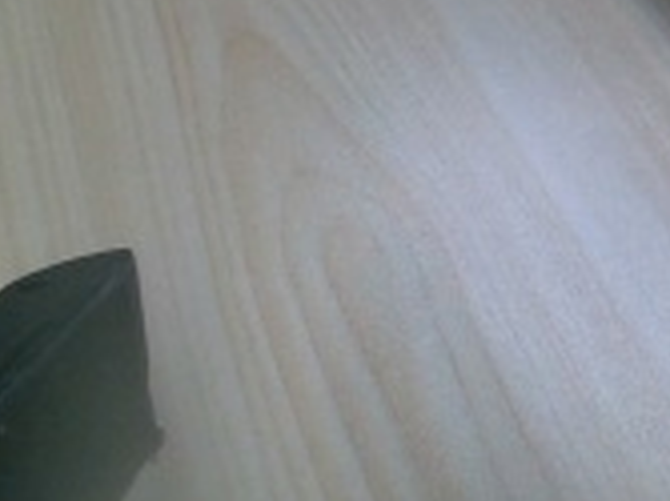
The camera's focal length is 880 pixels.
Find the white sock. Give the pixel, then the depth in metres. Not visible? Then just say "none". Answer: none
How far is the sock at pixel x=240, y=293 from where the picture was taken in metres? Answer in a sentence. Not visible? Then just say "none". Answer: none
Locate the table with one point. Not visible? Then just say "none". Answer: x=531, y=146
